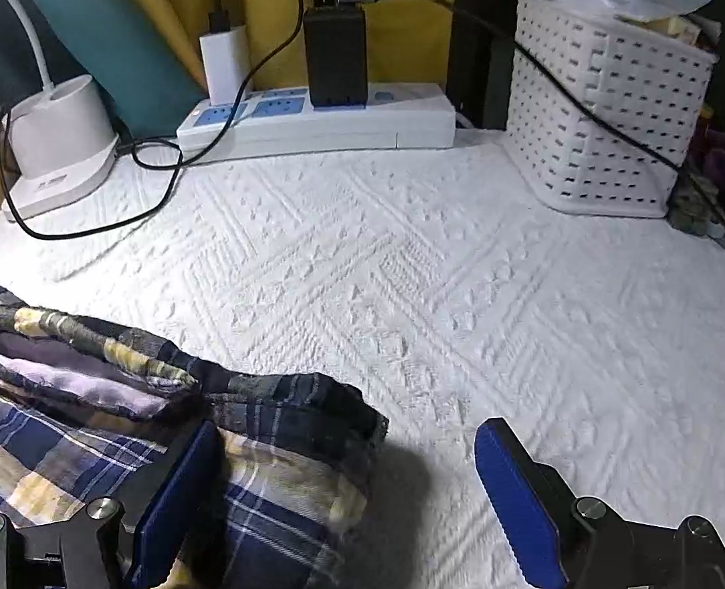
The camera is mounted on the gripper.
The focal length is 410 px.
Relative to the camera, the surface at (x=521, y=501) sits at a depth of eight centimetres.
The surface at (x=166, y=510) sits seven centimetres from the camera.
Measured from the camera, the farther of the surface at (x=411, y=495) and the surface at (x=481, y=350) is the surface at (x=481, y=350).
